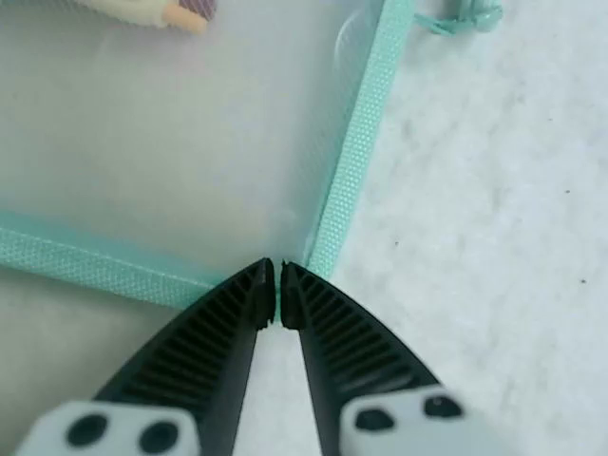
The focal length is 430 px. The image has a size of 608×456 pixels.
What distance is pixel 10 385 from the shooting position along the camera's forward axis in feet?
0.42

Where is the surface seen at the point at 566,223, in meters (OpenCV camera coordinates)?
(0.088, -0.002, 0.150)

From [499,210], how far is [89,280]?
136 millimetres

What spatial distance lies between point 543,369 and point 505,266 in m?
0.04

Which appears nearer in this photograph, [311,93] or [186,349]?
[186,349]

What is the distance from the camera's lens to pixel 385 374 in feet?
0.30

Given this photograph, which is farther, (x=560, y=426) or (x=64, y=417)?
(x=560, y=426)

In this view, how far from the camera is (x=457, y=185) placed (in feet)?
0.48

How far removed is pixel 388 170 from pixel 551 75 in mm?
72

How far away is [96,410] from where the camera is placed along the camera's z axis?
0.08 meters

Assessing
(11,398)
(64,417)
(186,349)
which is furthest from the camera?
(11,398)

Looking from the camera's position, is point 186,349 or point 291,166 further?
point 291,166

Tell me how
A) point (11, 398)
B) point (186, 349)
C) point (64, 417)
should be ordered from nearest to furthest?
point (64, 417) → point (186, 349) → point (11, 398)

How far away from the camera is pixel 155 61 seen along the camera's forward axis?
0.14 metres

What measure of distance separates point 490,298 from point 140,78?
0.455 feet

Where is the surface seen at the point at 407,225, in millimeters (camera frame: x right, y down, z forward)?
(32, -1, 145)

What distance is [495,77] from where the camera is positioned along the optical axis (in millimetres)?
153

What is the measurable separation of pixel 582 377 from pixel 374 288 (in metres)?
0.08

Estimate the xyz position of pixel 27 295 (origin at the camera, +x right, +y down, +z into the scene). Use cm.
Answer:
(-9.0, 2.1, 13.4)

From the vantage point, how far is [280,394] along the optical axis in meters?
0.14

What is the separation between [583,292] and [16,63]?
0.21m

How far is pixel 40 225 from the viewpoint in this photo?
136 mm

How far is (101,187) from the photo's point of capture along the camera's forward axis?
0.456ft
